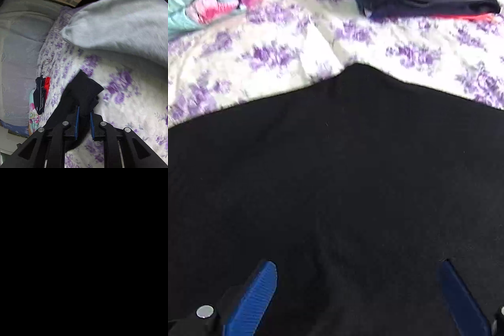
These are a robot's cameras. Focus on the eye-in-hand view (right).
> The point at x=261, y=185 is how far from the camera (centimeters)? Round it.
Somewhere near 17 cm.
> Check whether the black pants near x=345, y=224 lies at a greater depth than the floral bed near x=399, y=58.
no
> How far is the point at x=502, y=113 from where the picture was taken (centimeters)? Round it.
20 cm from the camera.
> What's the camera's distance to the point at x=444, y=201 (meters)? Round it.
The depth is 0.17 m.
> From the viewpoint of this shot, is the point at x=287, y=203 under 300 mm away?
yes
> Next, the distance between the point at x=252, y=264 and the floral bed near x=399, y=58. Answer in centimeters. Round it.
Roughly 24 cm.
